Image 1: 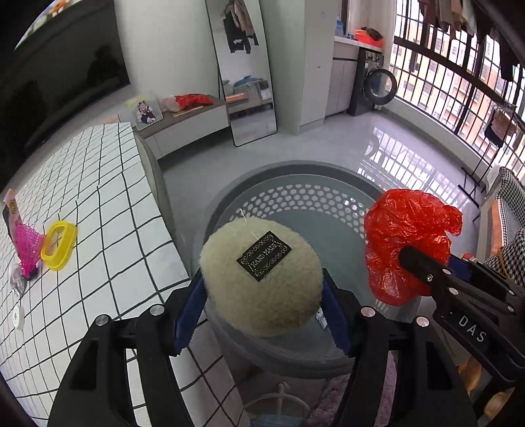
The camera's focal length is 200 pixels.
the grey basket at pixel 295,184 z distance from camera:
293 millimetres
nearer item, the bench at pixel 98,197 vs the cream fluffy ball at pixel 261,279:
the cream fluffy ball
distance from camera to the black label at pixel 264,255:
100 millimetres
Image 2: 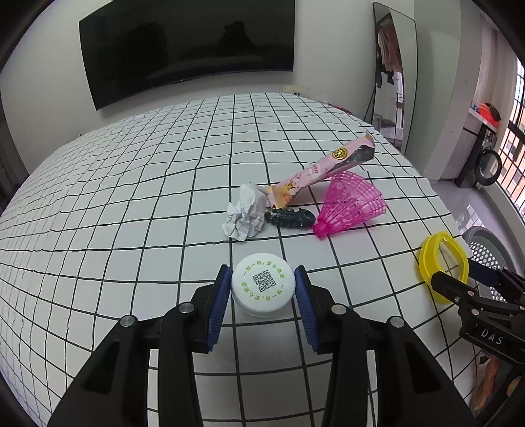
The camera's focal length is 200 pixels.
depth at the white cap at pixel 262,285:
113 millimetres
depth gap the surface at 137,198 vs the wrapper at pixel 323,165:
49 millimetres
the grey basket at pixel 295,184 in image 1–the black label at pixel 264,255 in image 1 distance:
212 millimetres
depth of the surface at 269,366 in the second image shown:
115 millimetres
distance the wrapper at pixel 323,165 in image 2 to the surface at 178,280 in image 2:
168 millimetres
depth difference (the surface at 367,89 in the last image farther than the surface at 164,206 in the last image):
912 millimetres
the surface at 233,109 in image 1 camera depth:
1316 millimetres
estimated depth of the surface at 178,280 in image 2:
158 millimetres
